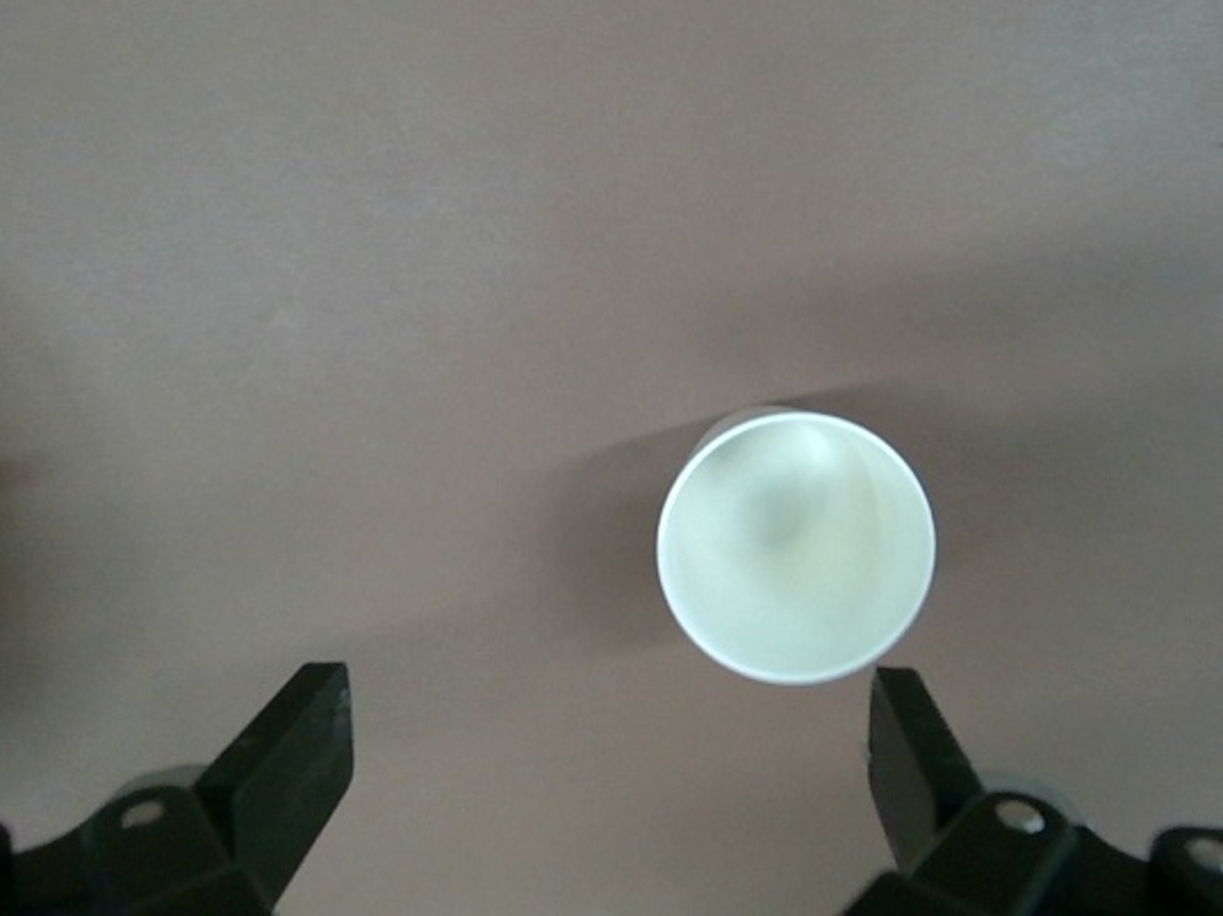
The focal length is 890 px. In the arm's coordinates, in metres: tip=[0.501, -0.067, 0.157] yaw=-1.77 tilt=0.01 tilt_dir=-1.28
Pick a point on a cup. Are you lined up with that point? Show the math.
Cup: at (798, 536)
Spot straight below the gripper: (636, 512)
Gap right in the picture ~ 0.060 m
Gap up in the picture ~ -0.010 m
Picture right, in the arm's axes = (cos(yaw), sin(yaw)) = (cos(-1.77), sin(-1.77)) = (-0.198, -0.980)
Picture up, in the arm's axes = (-sin(yaw), cos(yaw)) = (0.980, -0.198)
Move = gap right * picture right + gap up * picture up = 0.060 * (-0.198, -0.980) + (-0.010) * (0.980, -0.198) = (-0.022, -0.057) m
Target = tip + move = (0.501, -0.067) + (-0.022, -0.057) = (0.479, -0.124) m
Distance to move = sqrt((-0.022)**2 + (-0.057)**2) = 0.061 m
Lined up (within 0.02 m)? 0.061 >= 0.02, so no
